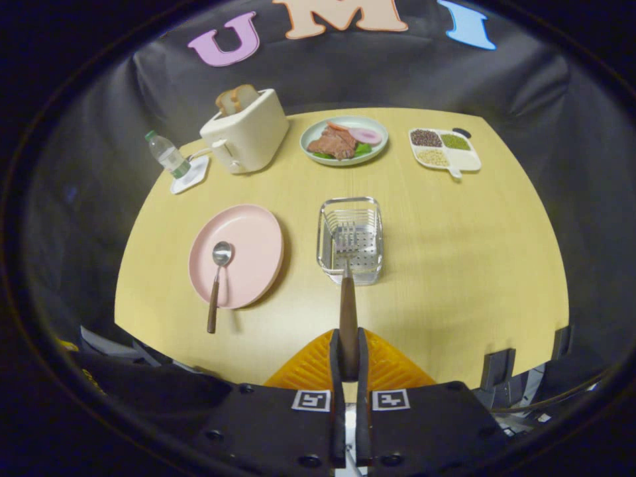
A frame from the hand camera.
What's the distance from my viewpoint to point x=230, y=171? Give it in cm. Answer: 49.8 cm.
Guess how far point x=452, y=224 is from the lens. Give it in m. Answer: 0.335 m.
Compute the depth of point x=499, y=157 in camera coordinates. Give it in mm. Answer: 383 mm.
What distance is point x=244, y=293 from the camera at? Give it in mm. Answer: 353 mm.
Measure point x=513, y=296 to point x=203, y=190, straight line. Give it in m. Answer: 0.755 m.
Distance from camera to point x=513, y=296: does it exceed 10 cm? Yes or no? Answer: Yes.
